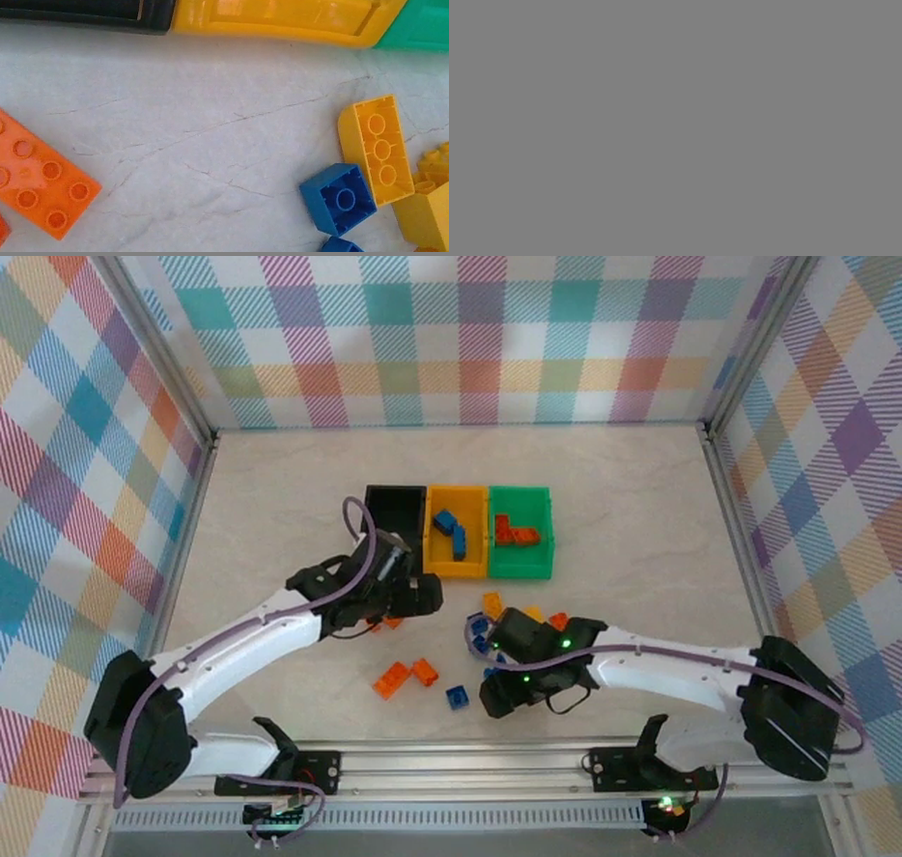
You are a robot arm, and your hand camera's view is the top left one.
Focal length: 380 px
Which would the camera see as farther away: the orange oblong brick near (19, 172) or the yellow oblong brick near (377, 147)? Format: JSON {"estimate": "yellow oblong brick"}
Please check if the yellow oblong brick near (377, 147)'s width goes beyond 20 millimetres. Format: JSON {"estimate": true}
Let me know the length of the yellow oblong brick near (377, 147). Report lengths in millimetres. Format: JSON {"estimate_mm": 63}
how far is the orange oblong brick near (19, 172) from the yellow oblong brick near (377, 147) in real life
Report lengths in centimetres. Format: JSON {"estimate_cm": 20.3}
